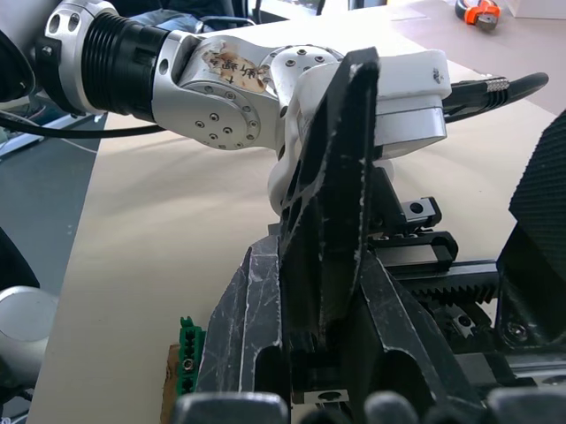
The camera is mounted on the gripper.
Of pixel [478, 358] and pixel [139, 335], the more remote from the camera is pixel [139, 335].
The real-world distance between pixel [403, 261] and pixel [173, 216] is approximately 165mm.
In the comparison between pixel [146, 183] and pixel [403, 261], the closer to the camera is pixel [403, 261].
